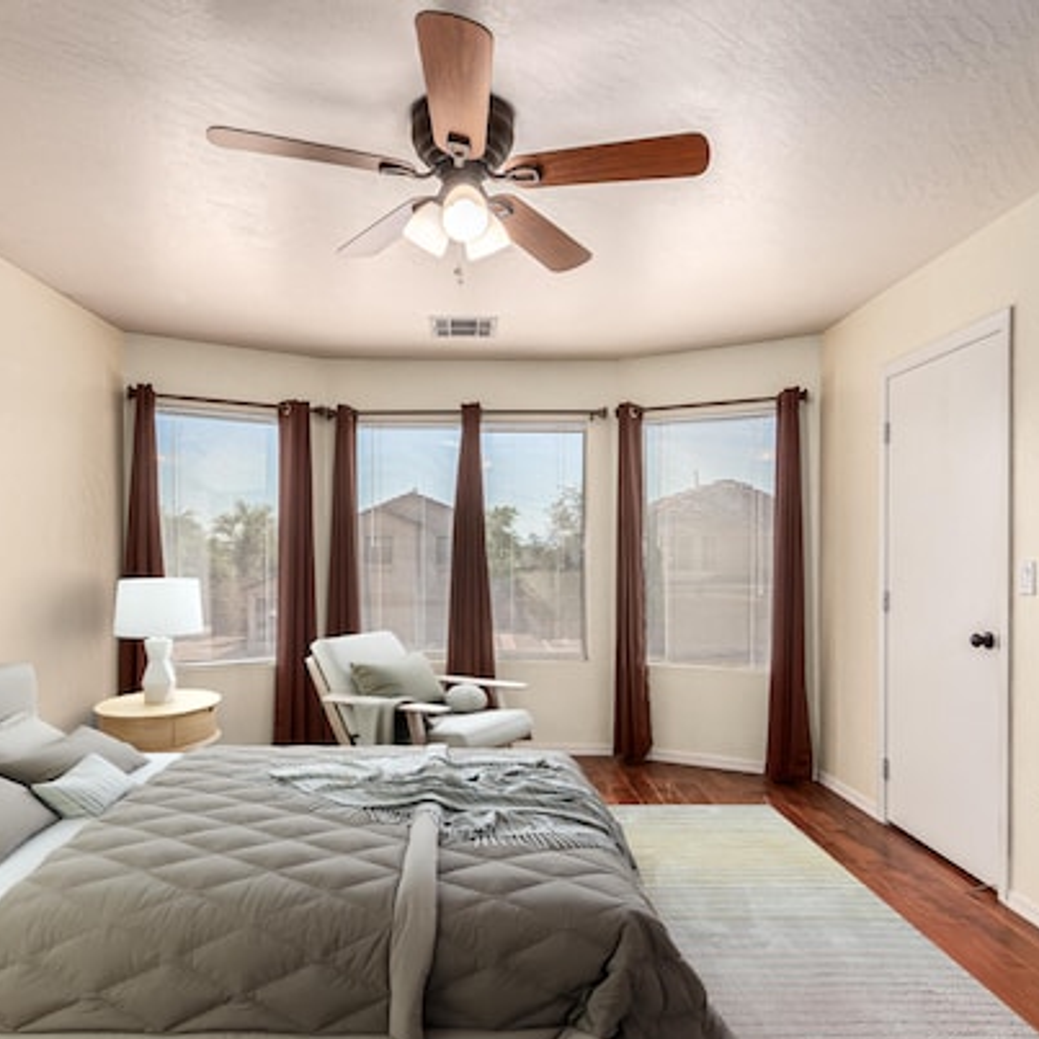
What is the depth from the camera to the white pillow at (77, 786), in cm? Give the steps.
Opposite edges: (50, 810), (122, 770)
Actual size across the view ≈ 26.1 cm
Size in the image = √((122 - 50)² + (810 - 770)²) = 82 px
Focal length ≈ 790 px
Distance = focal length × actual size / size in the image = 790 × 26.1 / 82 = 251.5 cm
